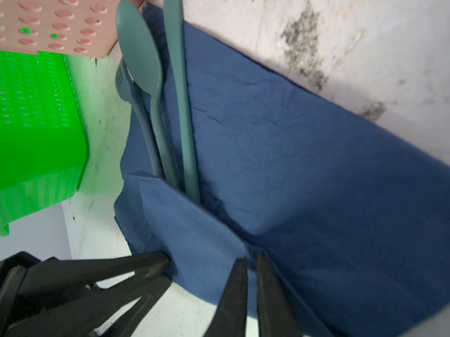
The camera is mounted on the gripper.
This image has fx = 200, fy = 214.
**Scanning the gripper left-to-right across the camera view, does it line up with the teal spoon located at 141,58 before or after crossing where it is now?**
before

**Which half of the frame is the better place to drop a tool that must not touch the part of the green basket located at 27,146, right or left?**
right

